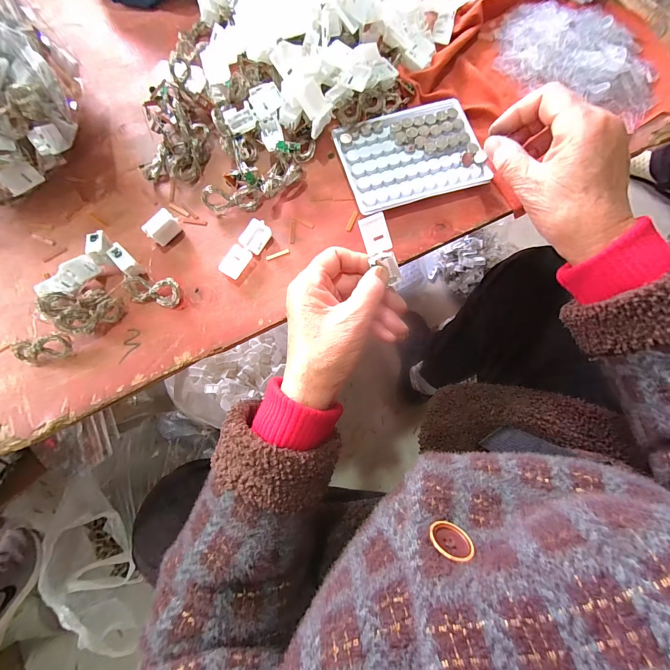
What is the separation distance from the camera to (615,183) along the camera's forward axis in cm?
21.7

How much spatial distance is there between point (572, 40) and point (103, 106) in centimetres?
49.2

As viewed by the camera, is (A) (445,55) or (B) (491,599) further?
(A) (445,55)

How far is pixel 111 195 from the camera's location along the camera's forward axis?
29.9 cm

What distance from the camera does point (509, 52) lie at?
333mm

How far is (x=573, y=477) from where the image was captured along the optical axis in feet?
0.68

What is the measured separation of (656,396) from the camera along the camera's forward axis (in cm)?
23.5

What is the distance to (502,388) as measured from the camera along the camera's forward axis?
36.8 cm

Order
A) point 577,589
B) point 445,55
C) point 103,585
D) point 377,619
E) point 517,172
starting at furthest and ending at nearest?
1. point 103,585
2. point 445,55
3. point 517,172
4. point 377,619
5. point 577,589

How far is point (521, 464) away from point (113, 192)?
416 mm

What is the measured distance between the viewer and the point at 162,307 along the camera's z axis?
0.890ft

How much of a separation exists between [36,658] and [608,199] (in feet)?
4.25

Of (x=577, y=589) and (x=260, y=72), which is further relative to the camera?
(x=260, y=72)

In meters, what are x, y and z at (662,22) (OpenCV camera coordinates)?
(0.919, -0.878, 0.878)

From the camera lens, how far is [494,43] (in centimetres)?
34.0

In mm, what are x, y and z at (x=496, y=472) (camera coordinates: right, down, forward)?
(107, 91, 208)

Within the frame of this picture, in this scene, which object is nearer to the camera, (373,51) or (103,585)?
(373,51)

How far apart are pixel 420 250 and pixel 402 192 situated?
0.06 meters

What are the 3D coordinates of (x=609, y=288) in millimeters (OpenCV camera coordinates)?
(201, -34, 229)

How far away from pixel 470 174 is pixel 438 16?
0.20 meters

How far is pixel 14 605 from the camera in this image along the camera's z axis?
2.170ft

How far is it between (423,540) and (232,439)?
0.14m

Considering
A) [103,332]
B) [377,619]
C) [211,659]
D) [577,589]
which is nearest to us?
[577,589]
